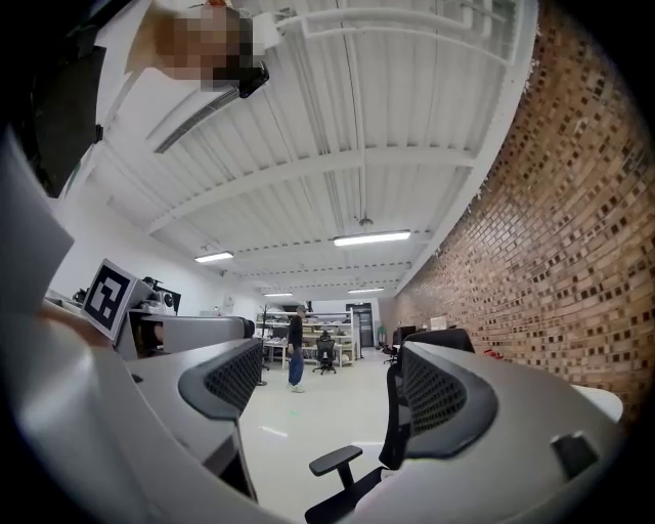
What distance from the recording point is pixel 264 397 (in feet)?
6.734

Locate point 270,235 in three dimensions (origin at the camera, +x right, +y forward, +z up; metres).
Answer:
(-1.232, 2.973, 0.570)

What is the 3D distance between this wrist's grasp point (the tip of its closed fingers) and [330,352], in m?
4.495

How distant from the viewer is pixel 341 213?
2.424 m

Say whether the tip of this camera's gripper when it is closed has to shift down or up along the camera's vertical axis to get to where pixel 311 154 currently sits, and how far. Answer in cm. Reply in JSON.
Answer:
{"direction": "up", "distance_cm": 128.5}

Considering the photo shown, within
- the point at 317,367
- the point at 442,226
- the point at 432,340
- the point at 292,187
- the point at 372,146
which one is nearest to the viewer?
the point at 432,340

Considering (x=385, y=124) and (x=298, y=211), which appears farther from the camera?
(x=298, y=211)

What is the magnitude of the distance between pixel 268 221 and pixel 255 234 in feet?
1.969

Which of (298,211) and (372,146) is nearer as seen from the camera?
(372,146)

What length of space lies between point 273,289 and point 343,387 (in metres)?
4.213

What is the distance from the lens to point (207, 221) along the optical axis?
2.427m

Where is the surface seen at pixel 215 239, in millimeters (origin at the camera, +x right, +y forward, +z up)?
(-2666, 3024, 551)

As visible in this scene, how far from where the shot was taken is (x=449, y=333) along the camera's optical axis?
0.529 metres

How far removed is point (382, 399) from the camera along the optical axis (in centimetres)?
202.6

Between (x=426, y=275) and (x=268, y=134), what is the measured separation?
3630 mm

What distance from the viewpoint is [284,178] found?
62.08 inches

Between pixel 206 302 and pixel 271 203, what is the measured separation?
12.397 ft

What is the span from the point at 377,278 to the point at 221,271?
17.269 feet

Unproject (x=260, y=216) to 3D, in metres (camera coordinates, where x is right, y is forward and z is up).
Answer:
(-1.215, 2.435, 0.815)

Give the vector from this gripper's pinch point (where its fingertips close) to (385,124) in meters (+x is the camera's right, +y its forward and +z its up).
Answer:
(0.542, 1.057, 1.439)

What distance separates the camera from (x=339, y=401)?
209.1cm

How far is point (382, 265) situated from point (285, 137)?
3.898 m

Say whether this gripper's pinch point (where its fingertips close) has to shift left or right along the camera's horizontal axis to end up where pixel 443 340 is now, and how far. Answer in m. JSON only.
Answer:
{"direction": "right", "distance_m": 0.480}

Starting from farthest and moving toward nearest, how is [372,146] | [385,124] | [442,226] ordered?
1. [442,226]
2. [372,146]
3. [385,124]

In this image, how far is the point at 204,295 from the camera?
12.066 ft

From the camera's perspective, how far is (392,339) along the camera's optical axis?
5.110 m

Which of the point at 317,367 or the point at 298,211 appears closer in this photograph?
the point at 298,211
